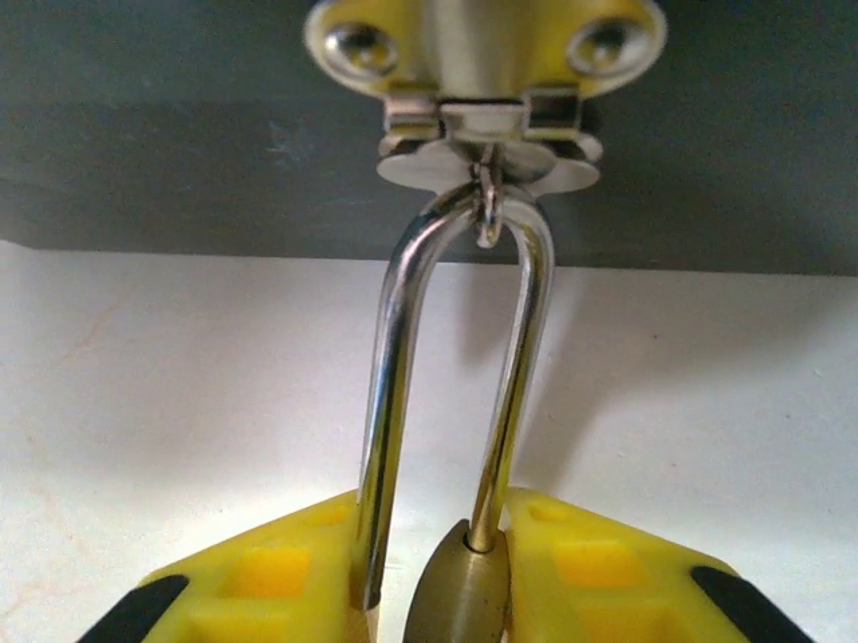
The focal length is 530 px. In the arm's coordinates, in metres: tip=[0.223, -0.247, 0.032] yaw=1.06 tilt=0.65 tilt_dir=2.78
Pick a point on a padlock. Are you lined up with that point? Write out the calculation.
Padlock: pixel (461, 596)
Where the gripper would land, going straight down: (447, 500)
Error right in the image ≈ 0.005 m
Error up in the image ≈ -0.009 m
Image right, in the arm's axes = (cos(yaw), sin(yaw)) = (cos(1.06), sin(1.06)) = (0.489, 0.872)
Image up, in the arm's axes = (-sin(yaw), cos(yaw)) = (-0.872, 0.489)
Move = error right * image right + error up * image up = 0.005 * (0.489, 0.872) + (-0.009) * (-0.872, 0.489) = (0.010, 0.000) m
Goal = tip + move = (0.223, -0.247) + (0.010, 0.000) = (0.233, -0.247) m
Length of the move = sqrt(0.010^2 + 0.000^2) = 0.010 m
Lined up (within 0.02 m)? 0.010 < 0.02, so yes
